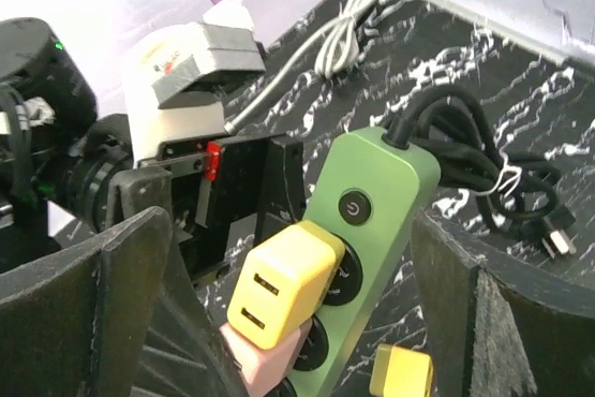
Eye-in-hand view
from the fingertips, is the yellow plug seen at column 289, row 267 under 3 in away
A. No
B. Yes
B

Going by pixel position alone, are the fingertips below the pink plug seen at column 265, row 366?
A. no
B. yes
A

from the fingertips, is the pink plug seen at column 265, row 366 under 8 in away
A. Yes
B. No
A

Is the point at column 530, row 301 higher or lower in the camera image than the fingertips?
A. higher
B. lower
B

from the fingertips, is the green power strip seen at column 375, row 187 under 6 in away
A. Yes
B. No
A

